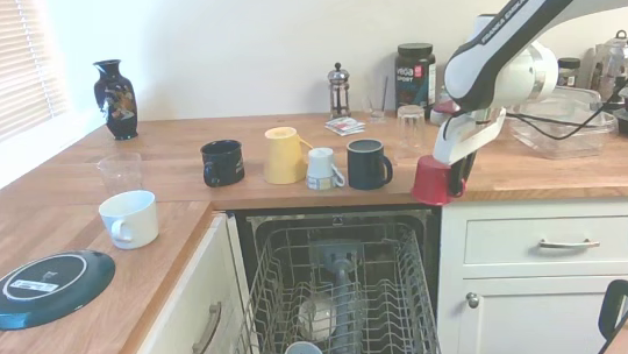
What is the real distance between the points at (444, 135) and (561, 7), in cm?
29.2
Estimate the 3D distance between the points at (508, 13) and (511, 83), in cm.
11.1
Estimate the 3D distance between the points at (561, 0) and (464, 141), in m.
0.325
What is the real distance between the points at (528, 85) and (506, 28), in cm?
11.9
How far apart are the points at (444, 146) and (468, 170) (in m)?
0.135
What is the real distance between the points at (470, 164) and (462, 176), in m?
0.030
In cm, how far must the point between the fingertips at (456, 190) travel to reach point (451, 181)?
3.0
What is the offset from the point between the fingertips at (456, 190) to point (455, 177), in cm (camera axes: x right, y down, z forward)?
-1.0, -2.7, -2.8
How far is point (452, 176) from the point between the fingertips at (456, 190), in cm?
4.1
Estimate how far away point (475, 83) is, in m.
0.671
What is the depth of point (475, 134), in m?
0.860
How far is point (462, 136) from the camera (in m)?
0.828
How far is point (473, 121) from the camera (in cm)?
83.4
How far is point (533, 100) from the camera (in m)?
0.725
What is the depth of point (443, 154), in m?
0.820
